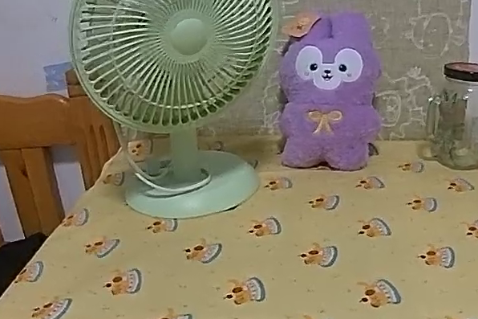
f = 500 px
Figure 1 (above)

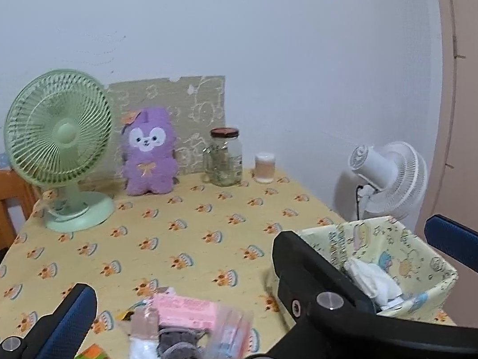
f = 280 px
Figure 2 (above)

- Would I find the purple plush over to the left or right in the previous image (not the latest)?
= right
